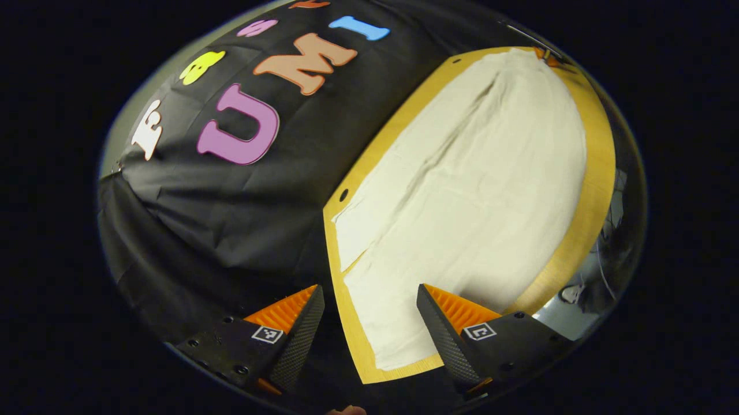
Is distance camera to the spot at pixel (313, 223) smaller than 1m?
Yep.
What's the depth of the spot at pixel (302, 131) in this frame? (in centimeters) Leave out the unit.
56.9
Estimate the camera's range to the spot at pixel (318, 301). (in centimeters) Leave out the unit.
12.6
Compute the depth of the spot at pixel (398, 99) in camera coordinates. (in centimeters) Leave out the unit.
62.9
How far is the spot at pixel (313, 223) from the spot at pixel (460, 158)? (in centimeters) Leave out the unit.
62.5
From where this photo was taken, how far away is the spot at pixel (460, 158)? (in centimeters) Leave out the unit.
25.5
